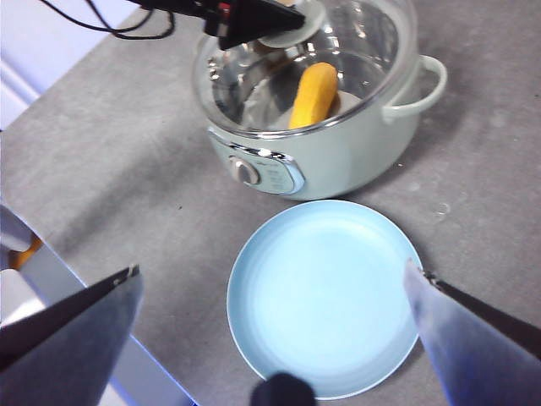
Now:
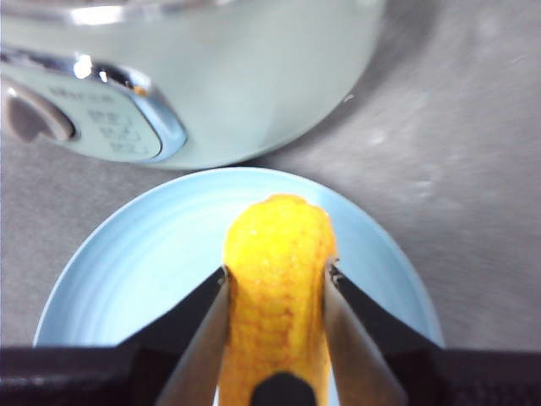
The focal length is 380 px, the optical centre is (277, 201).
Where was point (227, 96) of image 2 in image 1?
[323, 164]
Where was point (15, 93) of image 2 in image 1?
[242, 163]
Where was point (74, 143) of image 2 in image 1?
[258, 184]
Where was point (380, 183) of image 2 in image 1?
[413, 212]
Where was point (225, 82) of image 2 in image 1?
[322, 158]
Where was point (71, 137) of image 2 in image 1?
[257, 182]
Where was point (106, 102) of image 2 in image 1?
[275, 167]
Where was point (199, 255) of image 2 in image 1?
[308, 244]
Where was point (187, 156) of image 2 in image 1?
[305, 192]
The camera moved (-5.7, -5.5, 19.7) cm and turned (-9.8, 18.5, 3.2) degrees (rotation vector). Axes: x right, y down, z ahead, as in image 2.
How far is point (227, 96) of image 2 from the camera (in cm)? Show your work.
Same point in image 1: (323, 164)
Lens distortion: small
Corrected for the turn = (323, 164) rotated by (9.8, -18.5, -3.2) degrees = (194, 96)
Shift in x = 194 - 227 = -33 px
Pixels from centre = 194 - 277 = -83 px
Depth = (focal length × move right - pixels from centre × move ahead) / shift = (380 × (-5.7) - (-83) × 19.7) / (-33) = (-2166 - (-1635.1)) / (-33) = -530.9 / (-33) = 16.1 cm
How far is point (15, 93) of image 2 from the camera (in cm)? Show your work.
Same point in image 1: (242, 163)
Lens distortion: small
Corrected for the turn = (242, 163) rotated by (9.8, -18.5, -3.2) degrees = (101, 94)
Shift in x = 101 - 15 = 86 px
Pixels from centre = 101 - 277 = -176 px
Depth = (focal length × move right - pixels from centre × move ahead) / shift = (380 × (-5.7) - (-176) × 19.7) / 86 = (-2166 - (-3467.2)) / 86 = 1301.2 / 86 = 15.1 cm
